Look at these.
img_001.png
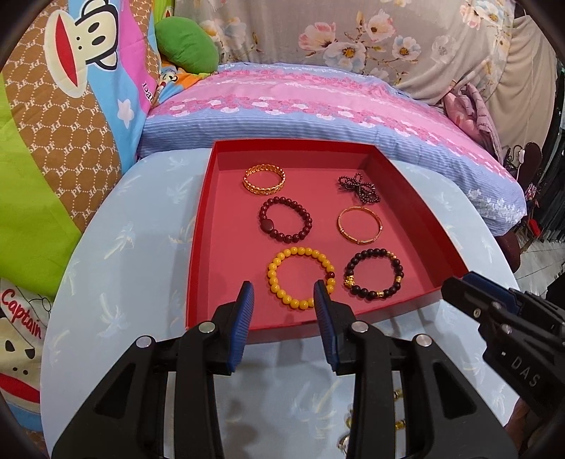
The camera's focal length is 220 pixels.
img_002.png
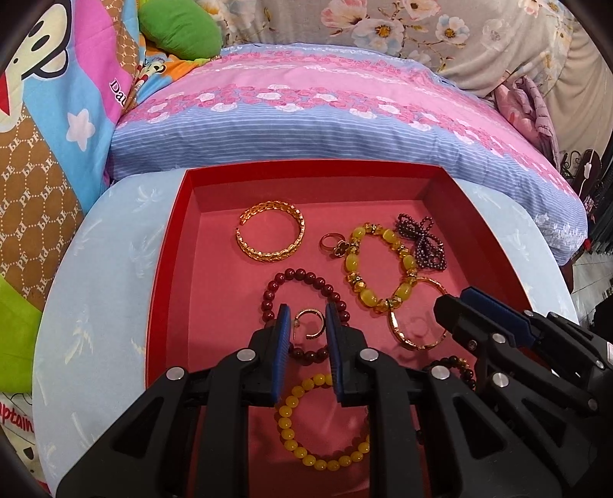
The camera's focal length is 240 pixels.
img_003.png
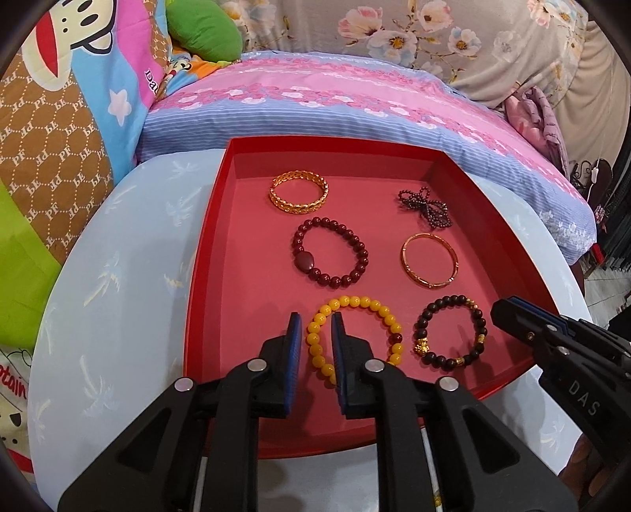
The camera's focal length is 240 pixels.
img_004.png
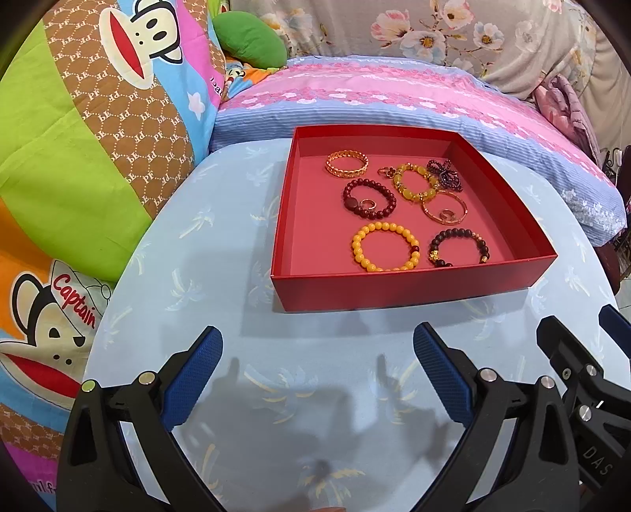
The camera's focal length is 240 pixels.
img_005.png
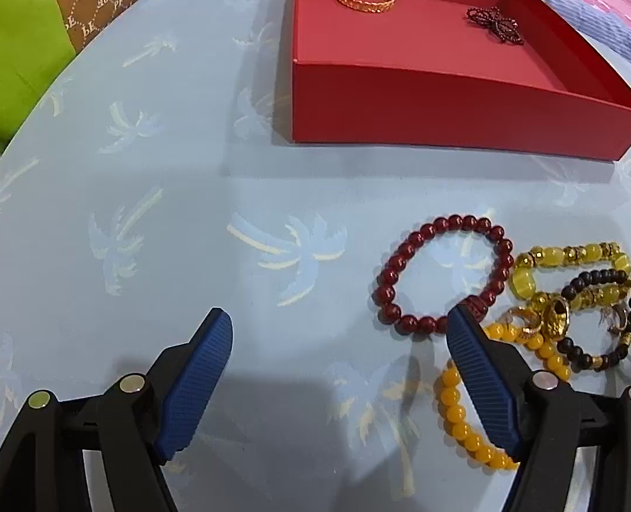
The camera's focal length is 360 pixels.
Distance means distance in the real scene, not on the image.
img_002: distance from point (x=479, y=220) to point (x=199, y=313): 23 cm
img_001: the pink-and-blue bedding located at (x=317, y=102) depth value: 48 cm
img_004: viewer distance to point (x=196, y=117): 33 cm
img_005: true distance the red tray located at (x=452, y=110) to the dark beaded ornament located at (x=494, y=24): 21 cm
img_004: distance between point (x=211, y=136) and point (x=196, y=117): 10 cm
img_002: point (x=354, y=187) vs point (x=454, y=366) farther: Point (x=354, y=187)
